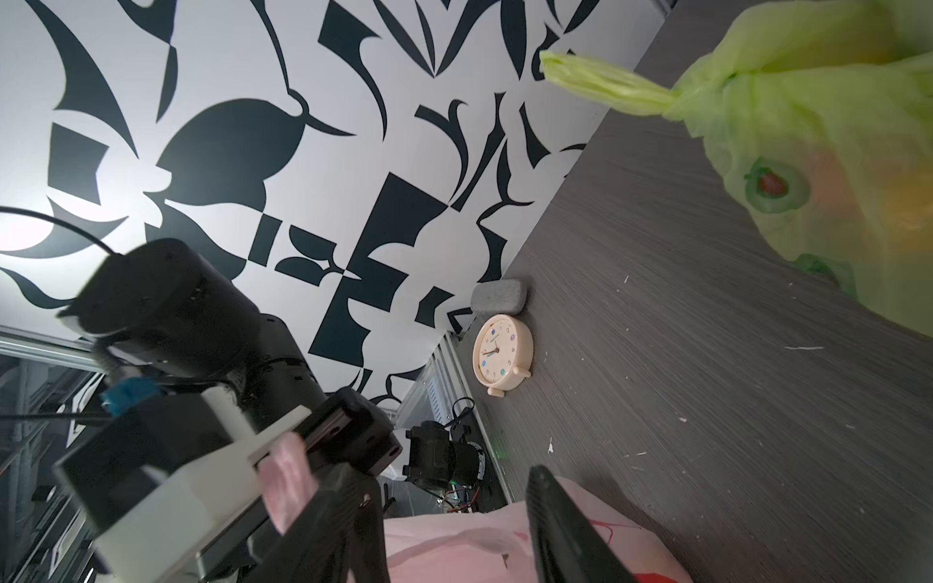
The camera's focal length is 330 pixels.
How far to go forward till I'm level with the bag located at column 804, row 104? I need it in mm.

around 162 mm

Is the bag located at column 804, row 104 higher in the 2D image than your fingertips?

yes

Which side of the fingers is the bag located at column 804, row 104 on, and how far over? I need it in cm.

right by 21.2 cm

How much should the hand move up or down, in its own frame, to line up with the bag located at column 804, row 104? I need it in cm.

up by 9.6 cm

